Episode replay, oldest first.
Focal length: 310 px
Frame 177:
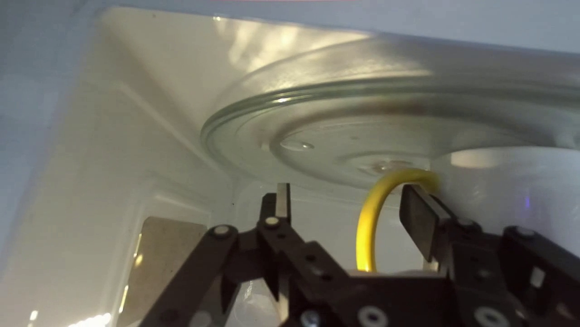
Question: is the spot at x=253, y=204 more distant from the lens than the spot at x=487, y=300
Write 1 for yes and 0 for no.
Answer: 1

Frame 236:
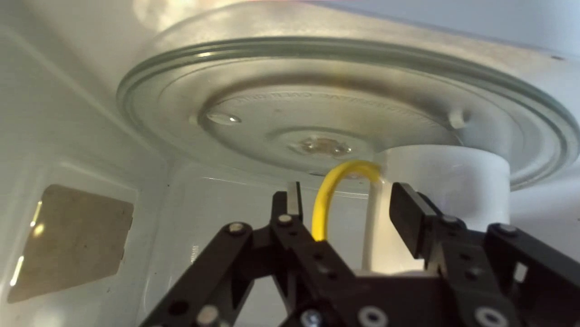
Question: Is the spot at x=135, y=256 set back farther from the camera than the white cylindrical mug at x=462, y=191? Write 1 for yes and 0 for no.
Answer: 1

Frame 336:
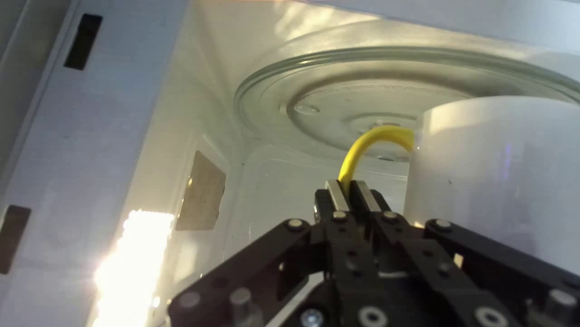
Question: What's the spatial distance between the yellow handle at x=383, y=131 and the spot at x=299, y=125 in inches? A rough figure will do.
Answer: 5

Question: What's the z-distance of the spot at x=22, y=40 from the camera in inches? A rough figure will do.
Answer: 5

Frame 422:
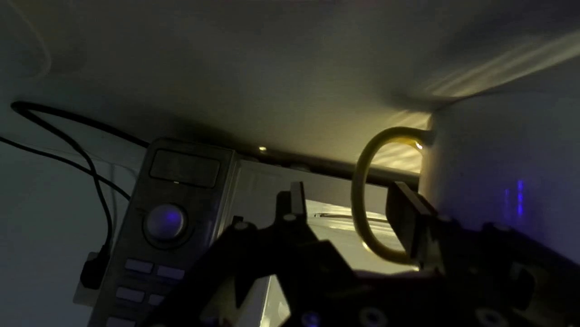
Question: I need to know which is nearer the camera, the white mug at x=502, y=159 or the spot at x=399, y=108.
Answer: white mug at x=502, y=159

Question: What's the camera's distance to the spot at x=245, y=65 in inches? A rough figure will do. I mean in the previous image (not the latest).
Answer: 8

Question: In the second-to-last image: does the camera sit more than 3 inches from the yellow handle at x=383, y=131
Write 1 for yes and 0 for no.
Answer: 1

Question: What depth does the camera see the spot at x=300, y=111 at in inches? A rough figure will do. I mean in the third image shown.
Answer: 10

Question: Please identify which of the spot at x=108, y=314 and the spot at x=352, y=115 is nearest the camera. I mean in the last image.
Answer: spot at x=352, y=115

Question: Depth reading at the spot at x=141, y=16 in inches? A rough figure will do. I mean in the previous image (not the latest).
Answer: 6

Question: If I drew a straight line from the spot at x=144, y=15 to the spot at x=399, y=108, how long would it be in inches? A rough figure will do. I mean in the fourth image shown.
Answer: 6

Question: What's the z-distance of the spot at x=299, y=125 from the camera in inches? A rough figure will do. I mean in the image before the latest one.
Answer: 12

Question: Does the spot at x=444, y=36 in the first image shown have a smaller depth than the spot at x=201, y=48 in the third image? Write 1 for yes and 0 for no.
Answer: 1

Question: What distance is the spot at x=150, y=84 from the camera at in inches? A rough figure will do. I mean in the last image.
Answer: 9

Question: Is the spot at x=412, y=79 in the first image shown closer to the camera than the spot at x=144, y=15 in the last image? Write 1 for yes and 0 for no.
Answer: 1

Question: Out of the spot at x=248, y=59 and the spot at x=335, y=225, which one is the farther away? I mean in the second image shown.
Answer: spot at x=335, y=225

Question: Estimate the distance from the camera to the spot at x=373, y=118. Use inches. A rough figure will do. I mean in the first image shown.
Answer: 6

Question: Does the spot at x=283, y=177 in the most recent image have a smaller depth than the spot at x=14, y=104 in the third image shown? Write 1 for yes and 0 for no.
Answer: 0

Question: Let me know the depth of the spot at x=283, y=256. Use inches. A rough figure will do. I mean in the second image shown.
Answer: 4

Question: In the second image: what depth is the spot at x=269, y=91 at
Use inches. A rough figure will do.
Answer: 6

